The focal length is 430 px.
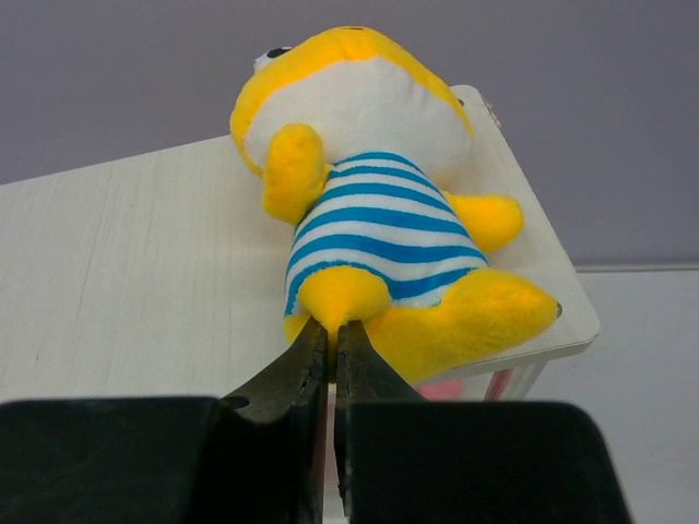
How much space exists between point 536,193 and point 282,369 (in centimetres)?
46.3

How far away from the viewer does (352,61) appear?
176mm

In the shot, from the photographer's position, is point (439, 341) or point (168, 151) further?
point (168, 151)

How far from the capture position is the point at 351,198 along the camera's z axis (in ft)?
0.529

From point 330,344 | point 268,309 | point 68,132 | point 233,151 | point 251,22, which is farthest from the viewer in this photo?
point 68,132

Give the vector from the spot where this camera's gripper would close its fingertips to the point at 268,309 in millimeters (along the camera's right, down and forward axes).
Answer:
(-38, 4, 74)

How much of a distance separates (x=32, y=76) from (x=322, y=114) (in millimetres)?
375

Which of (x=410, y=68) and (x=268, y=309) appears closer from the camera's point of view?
(x=410, y=68)

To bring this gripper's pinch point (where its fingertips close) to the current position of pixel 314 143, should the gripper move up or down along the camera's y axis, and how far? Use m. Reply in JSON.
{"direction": "up", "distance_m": 0.064}

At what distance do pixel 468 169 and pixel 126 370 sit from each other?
0.708ft

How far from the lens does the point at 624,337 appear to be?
536mm

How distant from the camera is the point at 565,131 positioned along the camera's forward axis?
1.337 ft

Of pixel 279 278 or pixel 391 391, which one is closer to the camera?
pixel 391 391

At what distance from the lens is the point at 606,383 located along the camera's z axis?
0.509 metres

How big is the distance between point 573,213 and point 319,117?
432 mm

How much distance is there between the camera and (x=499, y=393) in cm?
27.9

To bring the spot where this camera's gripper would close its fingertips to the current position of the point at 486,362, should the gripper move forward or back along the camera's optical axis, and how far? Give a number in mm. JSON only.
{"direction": "forward", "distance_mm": 41}

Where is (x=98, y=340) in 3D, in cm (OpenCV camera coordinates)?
(-13.4, 4.0, 22.7)

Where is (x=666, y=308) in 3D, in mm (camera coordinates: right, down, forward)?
(405, 56, 549)

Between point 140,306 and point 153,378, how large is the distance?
0.148 ft

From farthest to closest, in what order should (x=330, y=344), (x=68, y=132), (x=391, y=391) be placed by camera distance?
1. (x=68, y=132)
2. (x=330, y=344)
3. (x=391, y=391)

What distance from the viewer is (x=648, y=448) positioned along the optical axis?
1.528 feet

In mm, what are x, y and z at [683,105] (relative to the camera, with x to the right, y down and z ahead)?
(291, -140, 375)

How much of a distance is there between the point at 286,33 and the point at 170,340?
0.261 meters

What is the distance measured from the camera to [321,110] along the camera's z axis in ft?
0.576

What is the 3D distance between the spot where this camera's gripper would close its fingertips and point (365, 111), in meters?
0.087

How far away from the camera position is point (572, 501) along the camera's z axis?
2.9 centimetres
